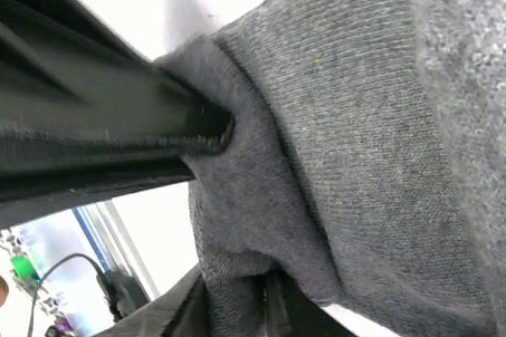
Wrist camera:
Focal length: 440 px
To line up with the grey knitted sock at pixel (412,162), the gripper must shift right.
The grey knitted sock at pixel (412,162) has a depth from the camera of 0.09 metres.
